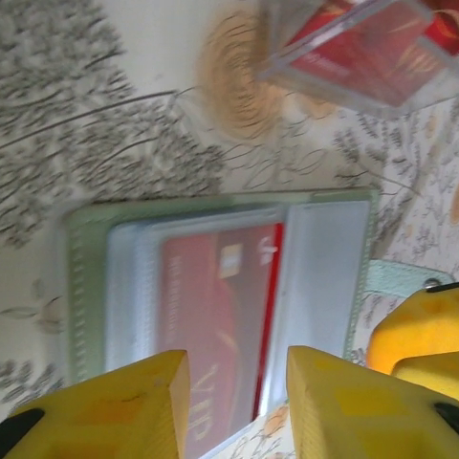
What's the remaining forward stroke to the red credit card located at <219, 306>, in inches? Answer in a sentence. The axial distance from the jaws to the red credit card located at <219, 306> is 1.2 in.
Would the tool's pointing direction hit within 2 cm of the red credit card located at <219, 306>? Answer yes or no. yes
